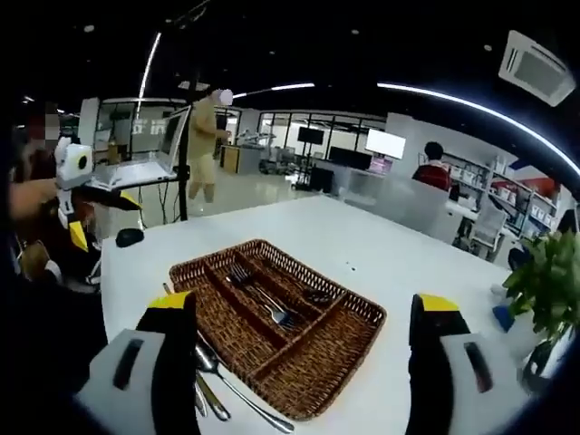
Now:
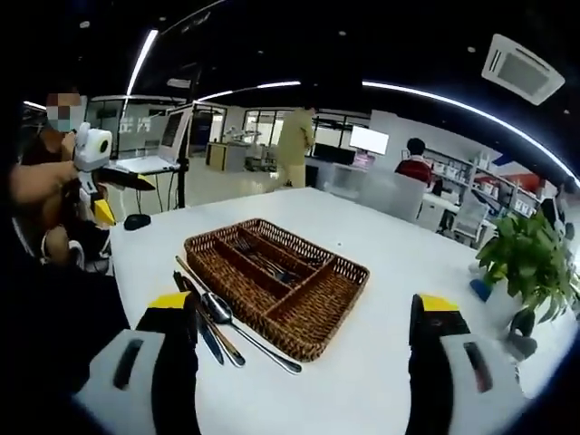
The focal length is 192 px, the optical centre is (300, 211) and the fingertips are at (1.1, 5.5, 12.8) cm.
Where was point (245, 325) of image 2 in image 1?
[232, 376]
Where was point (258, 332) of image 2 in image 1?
[247, 385]
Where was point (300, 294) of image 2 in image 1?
[300, 343]
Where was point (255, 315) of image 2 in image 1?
[241, 374]
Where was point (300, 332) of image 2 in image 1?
[297, 387]
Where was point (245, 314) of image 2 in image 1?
[232, 365]
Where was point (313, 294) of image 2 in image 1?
[317, 339]
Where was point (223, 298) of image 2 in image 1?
[208, 343]
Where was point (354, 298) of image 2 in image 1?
[368, 346]
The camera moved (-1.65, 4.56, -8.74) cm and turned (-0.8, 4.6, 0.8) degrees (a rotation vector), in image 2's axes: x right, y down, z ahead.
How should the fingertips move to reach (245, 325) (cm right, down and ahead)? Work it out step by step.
Match in image 1: (232, 376)
Lens distortion: too large to triangulate
Depth by eye ≈ 26.5 cm
Right of the camera ≈ -9.2 cm
Down from the camera ≈ 19.0 cm
Offset = (right, down, depth) - fingertips = (-9.2, 19.0, 26.5) - (1.1, 5.5, 12.8) = (-10.3, 13.5, 13.7) cm
Between the fingers? no
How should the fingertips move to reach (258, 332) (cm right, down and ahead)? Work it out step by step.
Match in image 1: (247, 385)
Lens distortion: too large to triangulate
Depth by eye ≈ 25.3 cm
Right of the camera ≈ -6.7 cm
Down from the camera ≈ 19.1 cm
Offset = (right, down, depth) - fingertips = (-6.7, 19.1, 25.3) - (1.1, 5.5, 12.8) = (-7.8, 13.6, 12.5) cm
Between the fingers? no
